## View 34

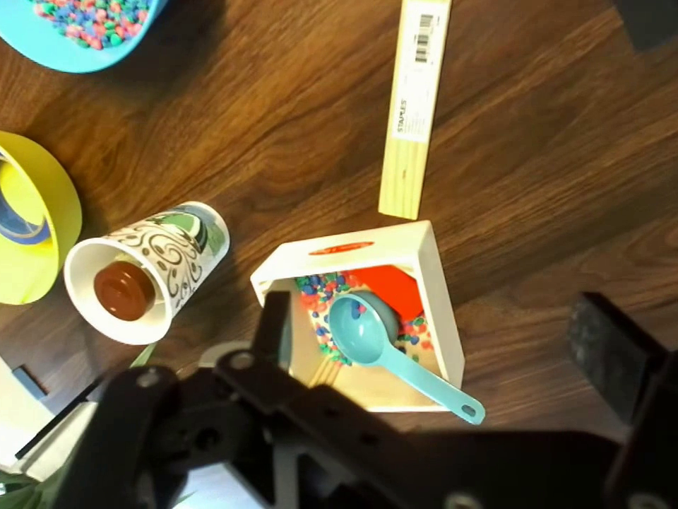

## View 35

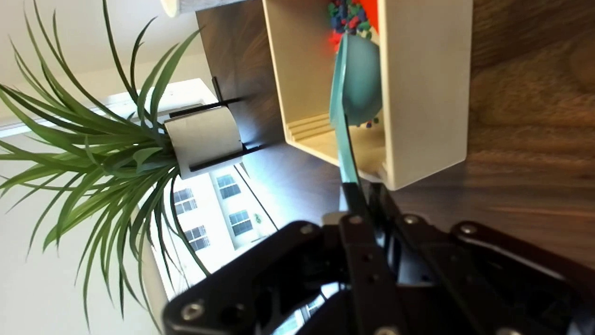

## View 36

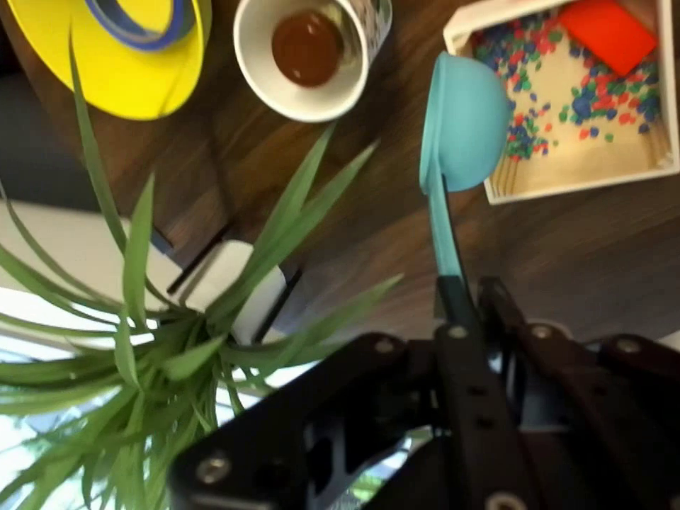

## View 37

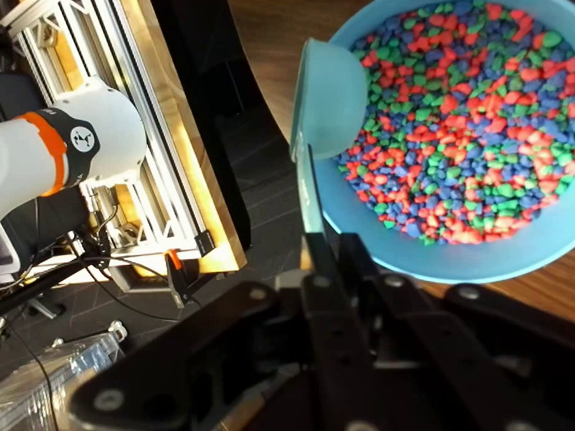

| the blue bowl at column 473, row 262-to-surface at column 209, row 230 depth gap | 0.516 metres |
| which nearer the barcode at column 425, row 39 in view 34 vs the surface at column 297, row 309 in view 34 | the barcode at column 425, row 39 in view 34 |
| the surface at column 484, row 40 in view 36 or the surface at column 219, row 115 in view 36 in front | the surface at column 484, row 40 in view 36 |
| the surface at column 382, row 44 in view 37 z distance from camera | 0.273 metres |
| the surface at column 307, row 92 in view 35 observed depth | 0.300 metres |
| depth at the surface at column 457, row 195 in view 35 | 0.245 metres |
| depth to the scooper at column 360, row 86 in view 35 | 0.210 metres |
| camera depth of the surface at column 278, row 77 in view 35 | 0.283 metres |
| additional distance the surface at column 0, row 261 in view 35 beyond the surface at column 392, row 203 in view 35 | 0.902 metres |
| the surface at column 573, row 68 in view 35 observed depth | 0.158 metres |
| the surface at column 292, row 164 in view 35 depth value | 0.503 metres |
